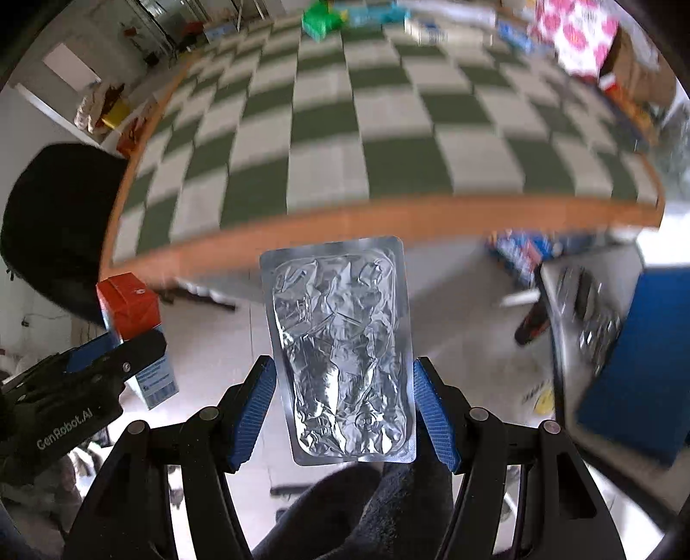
distance from camera to the point at (475, 148) (inches) = 7.8
depth of the point at (193, 248) (inches) = 9.2
the point at (478, 280) → the point at (216, 341) length (inches) = 40.6
nearer the camera, the point at (478, 280) or the point at (223, 130) = point at (223, 130)
